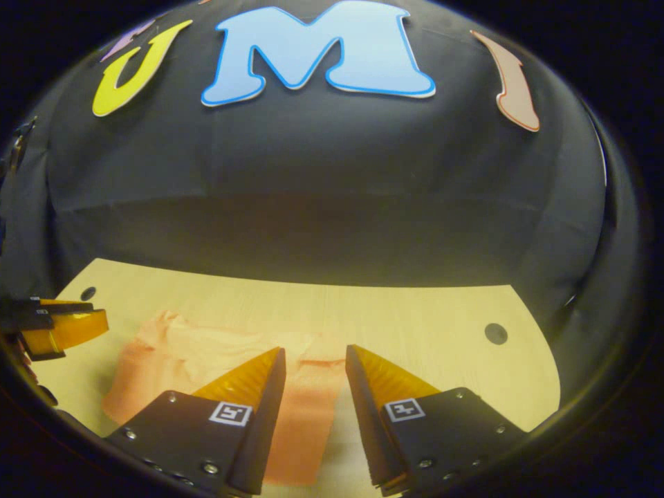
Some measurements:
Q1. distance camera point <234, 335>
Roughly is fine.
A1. about 11 inches

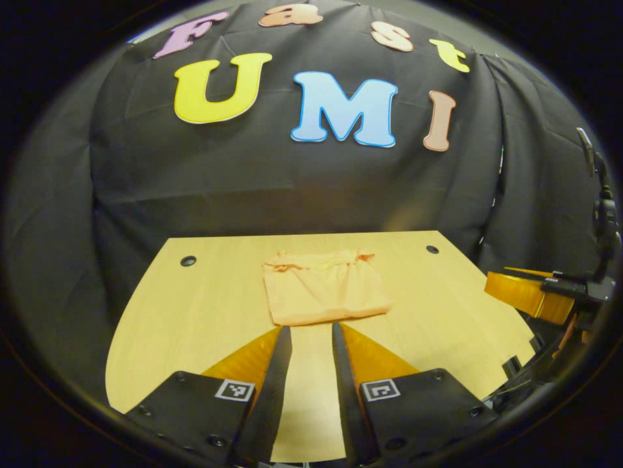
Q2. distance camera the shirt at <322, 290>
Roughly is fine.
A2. about 20 inches

